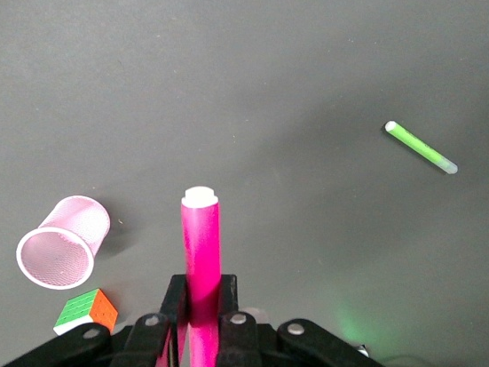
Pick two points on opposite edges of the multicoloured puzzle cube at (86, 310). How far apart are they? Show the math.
Physical span ≈ 8.1 cm
Endpoints: (61, 312), (115, 309)
Apparent span = √((115 − 61)² + (312 − 309)²) = 54 px
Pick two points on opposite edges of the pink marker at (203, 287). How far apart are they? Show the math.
Physical span ≈ 1.3 cm
Endpoints: (188, 288), (219, 287)
Apparent span = √((219 − 188)² + (288 − 287)²) = 31 px
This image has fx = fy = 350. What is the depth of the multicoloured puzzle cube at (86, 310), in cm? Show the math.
Depth = focal length × physical span / apparent span = 350 × 8.1 / 54 = 52.5 cm
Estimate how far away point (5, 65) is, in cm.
41.6
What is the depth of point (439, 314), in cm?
61.2
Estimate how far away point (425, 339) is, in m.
0.634
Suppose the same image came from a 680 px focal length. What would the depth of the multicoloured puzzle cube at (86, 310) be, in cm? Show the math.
Depth = focal length × physical span / apparent span = 680 × 8.1 / 54 = 102.0 cm
